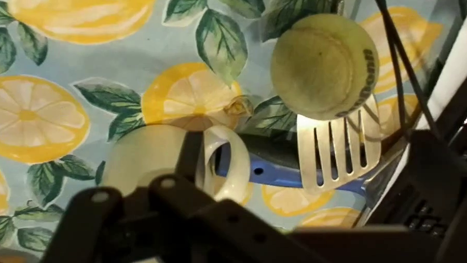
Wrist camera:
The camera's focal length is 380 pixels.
Suppose the planner flips the frame vertically. Which side, left or right, holds the yellow-green tennis ball?
Answer: right
Would it be wrong to say the yellow-green tennis ball is in the right half of the picture?
Answer: no
